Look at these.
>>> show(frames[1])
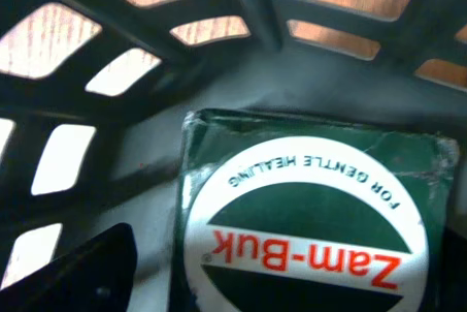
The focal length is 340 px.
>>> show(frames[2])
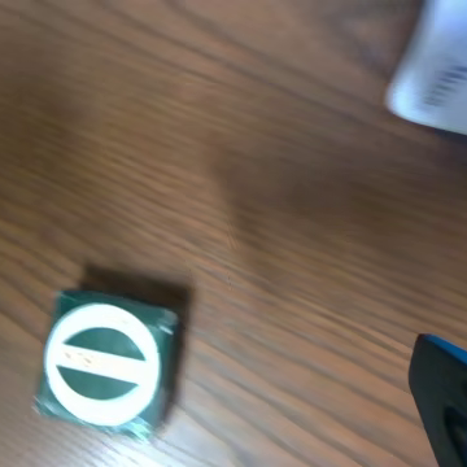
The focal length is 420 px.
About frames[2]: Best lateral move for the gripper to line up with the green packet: left.
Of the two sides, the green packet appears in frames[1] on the right.
